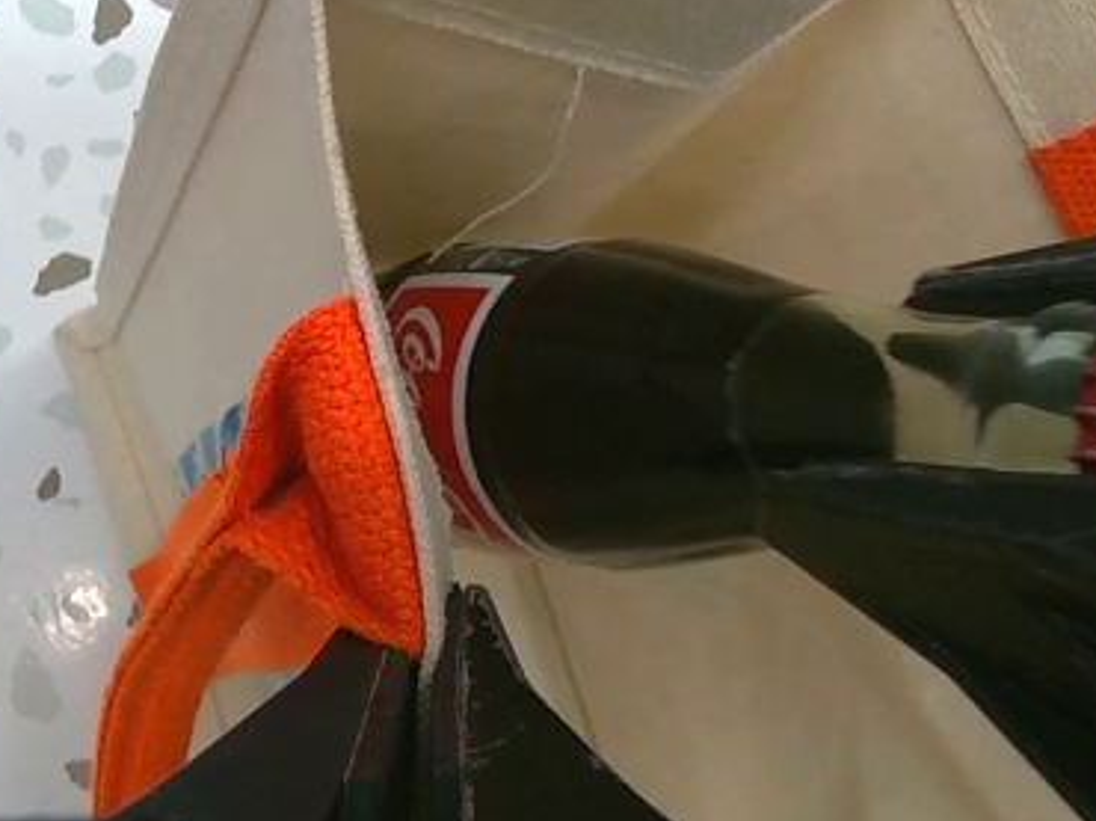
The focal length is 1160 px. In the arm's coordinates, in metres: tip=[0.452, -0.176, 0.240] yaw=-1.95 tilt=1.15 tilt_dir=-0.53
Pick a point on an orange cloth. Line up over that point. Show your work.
Orange cloth: at (288, 549)
Where the gripper would land: (221, 684)
Error right in the image: about -0.023 m (as if seen from straight overhead; perspective puts the point's pixel right of the landing spot)
Error up in the image: about 0.002 m
Image right, in the arm's axes = (cos(yaw), sin(yaw)) = (cos(-1.95), sin(-1.95)) = (-0.370, -0.929)
Image up, in the arm's axes = (-sin(yaw), cos(yaw)) = (0.929, -0.370)
Move = error right * image right + error up * image up = -0.023 * (-0.370, -0.929) + 0.002 * (0.929, -0.370) = (0.010, 0.021) m
Goal = tip + move = (0.452, -0.176) + (0.010, 0.021) = (0.462, -0.155) m
Length of the move = sqrt(0.010^2 + 0.021^2) = 0.023 m
Lined up to begin with (within 0.02 m)? 0.023 >= 0.02, so no
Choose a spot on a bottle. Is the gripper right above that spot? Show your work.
Bottle: at (611, 389)
Where the gripper would land: (221, 684)
Error right in the image: about 0.025 m
Error up in the image: about 0.030 m
Image right, in the arm's axes = (cos(yaw), sin(yaw)) = (cos(-1.95), sin(-1.95)) = (-0.370, -0.929)
Image up, in the arm's axes = (-sin(yaw), cos(yaw)) = (0.929, -0.370)
Move = error right * image right + error up * image up = 0.025 * (-0.370, -0.929) + 0.030 * (0.929, -0.370) = (0.019, -0.034) m
Goal = tip + move = (0.452, -0.176) + (0.019, -0.034) = (0.471, -0.210) m
Length of the move = sqrt(0.019^2 + (-0.034)^2) = 0.039 m
Lined up (within 0.02 m)? 0.039 >= 0.02, so no
